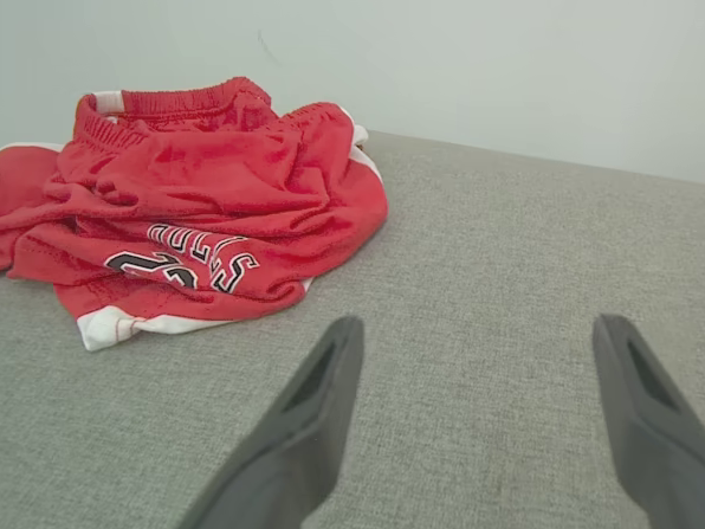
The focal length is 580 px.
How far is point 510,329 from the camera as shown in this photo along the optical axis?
0.808 ft

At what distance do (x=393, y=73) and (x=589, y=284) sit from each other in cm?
40.9

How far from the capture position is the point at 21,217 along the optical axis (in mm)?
302

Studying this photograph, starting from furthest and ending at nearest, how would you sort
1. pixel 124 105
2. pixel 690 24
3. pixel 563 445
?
pixel 690 24
pixel 124 105
pixel 563 445

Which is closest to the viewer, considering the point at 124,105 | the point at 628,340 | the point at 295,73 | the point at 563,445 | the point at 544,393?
the point at 628,340

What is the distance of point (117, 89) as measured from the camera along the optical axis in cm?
72.1

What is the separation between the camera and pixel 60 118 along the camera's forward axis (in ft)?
2.496

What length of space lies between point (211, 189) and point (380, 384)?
0.136m

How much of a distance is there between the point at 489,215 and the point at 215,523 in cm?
29.1

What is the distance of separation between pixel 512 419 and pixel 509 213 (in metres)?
0.164

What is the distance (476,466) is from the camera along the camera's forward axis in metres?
0.193

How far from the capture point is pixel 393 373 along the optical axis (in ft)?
0.757

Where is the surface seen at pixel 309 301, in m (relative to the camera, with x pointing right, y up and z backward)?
(-0.018, -0.017, -0.271)

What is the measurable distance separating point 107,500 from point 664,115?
1.897 feet

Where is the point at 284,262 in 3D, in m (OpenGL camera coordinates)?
(-0.030, 0.001, -0.275)

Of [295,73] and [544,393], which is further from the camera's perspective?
[295,73]

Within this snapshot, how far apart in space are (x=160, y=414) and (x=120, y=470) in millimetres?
24

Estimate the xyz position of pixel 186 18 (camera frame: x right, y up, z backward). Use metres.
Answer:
(-0.168, 0.257, -0.660)

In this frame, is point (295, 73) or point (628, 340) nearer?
point (628, 340)

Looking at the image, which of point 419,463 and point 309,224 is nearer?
point 419,463

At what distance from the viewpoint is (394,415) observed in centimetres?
21.4

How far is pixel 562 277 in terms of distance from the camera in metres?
0.278

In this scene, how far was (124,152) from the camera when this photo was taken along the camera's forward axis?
351 mm
